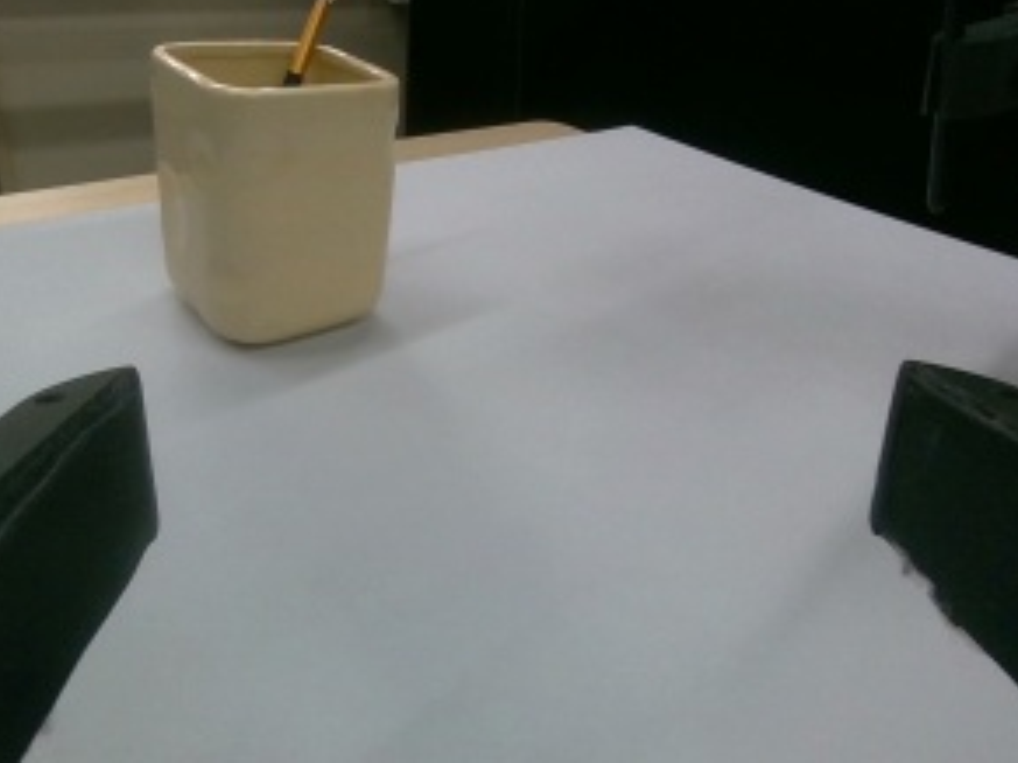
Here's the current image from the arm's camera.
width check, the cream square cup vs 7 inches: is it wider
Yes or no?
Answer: no
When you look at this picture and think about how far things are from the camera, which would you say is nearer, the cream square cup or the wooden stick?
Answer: the cream square cup
